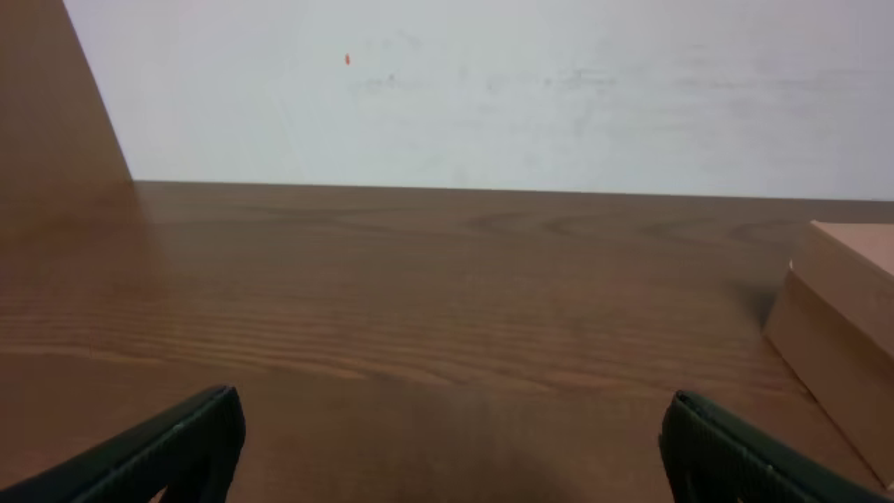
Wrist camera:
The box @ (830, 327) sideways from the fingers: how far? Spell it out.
right by twenty-five centimetres
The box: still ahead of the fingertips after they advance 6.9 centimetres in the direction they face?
yes
